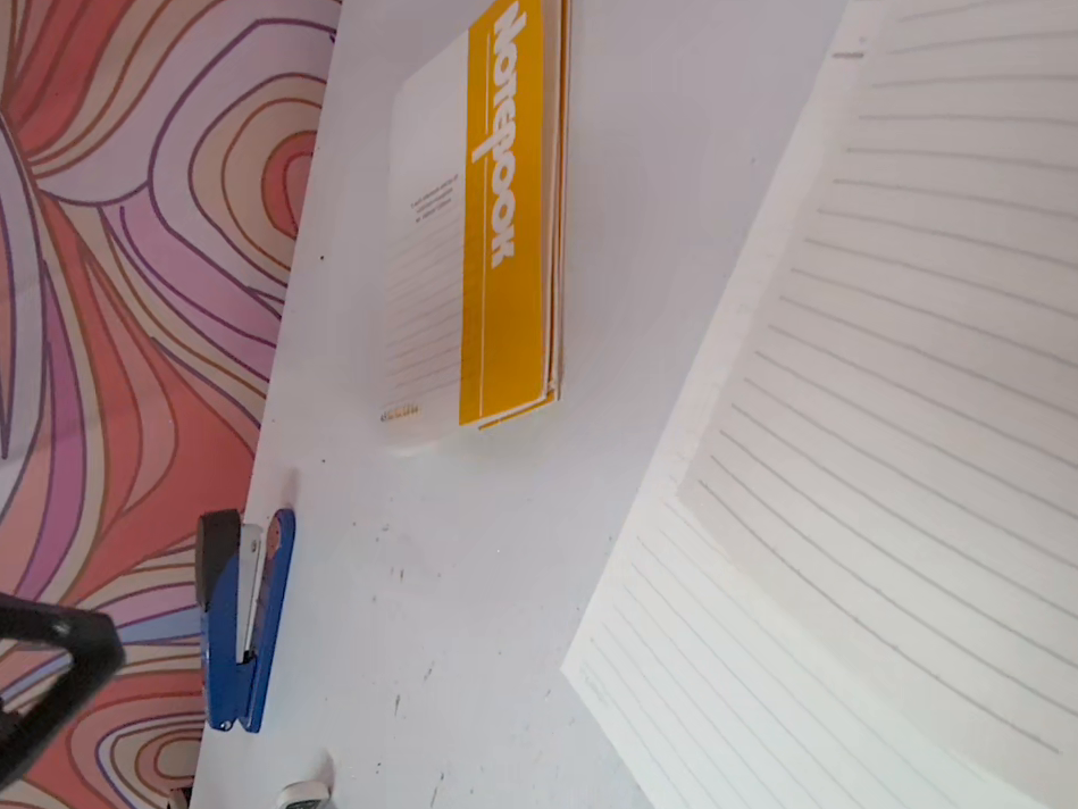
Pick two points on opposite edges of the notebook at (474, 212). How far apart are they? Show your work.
Actual size ~ 21.1 cm
Opposite edges: (469, 428), (479, 18)
Apparent size = sqrt((479 - 469)**2 + (428 - 18)**2) = 410 px
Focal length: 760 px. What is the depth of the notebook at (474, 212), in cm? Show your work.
Depth = focal length * actual size / apparent size = 760 * 21.1 / 410 = 39.1 cm
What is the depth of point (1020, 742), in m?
0.17
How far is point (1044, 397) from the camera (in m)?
0.17
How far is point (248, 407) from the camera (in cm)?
69.4
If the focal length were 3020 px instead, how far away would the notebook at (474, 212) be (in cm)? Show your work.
Depth = focal length * actual size / apparent size = 3020 * 21.1 / 410 = 155.4 cm
